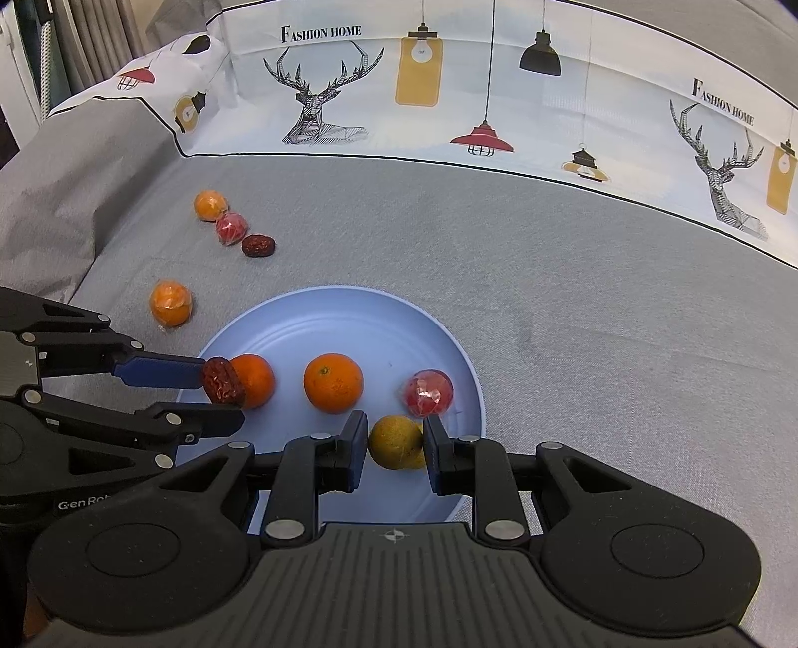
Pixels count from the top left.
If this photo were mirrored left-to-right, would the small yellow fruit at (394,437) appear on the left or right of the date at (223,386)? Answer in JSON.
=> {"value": "left"}
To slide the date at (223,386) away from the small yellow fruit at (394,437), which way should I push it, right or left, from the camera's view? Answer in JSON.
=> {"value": "left"}
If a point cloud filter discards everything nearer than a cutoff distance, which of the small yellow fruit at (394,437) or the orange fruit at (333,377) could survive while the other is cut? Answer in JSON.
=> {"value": "the orange fruit"}
